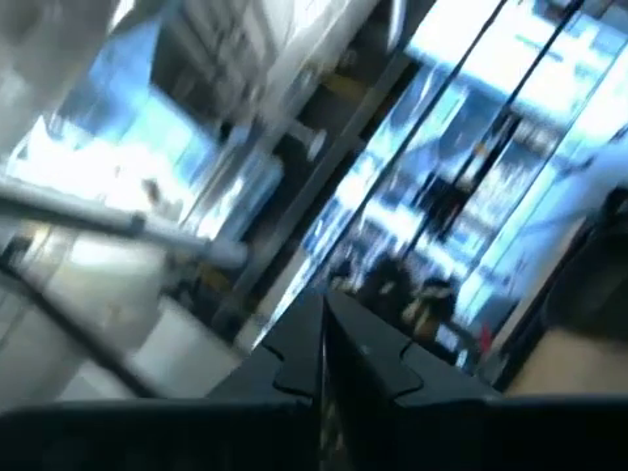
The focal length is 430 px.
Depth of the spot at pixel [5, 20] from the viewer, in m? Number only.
1.66
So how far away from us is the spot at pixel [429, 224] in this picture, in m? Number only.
4.22
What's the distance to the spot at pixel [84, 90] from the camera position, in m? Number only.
1.89
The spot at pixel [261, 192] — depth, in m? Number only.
4.31
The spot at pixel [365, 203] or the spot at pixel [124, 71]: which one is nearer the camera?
spot at pixel [124, 71]
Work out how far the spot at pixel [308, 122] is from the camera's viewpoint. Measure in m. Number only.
4.39
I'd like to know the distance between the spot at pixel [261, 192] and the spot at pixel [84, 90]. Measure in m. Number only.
2.49
